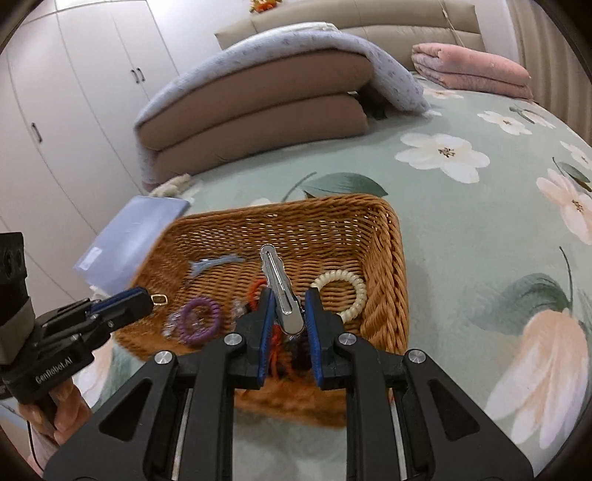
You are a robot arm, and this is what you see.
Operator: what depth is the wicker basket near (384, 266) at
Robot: The camera is 0.164 meters from the wicker basket near (384, 266).
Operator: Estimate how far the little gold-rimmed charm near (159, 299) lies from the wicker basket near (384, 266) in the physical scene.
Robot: About 0.261 meters, straight-line.
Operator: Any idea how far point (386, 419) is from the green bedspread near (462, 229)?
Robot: approx 0.265 meters
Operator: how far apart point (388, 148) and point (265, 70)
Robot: The distance is about 0.321 meters.
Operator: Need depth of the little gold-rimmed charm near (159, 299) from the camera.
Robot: The camera is 0.252 meters from the little gold-rimmed charm near (159, 299).
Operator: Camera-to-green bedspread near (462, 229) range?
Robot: It's 0.222 meters away.
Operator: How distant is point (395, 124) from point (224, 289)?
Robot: Straight line: 0.532 meters.
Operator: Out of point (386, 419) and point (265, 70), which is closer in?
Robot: That would be point (386, 419).
